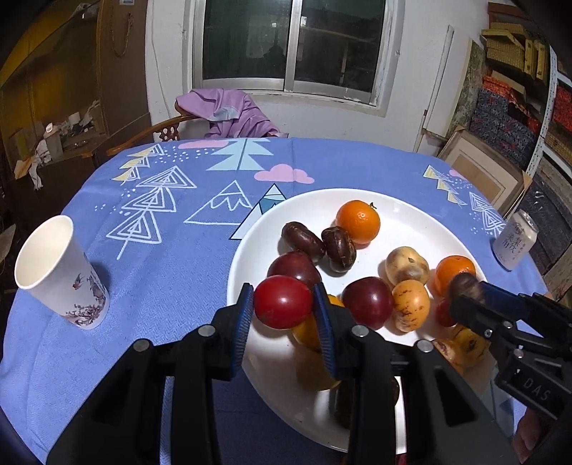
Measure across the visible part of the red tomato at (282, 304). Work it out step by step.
True size ≈ 3.0 cm
Opposite edges: (282, 275), (282, 329)
Size in the image = 329 - 275 = 54 px
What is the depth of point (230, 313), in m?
0.092
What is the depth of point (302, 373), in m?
0.110
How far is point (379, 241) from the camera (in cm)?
22.4
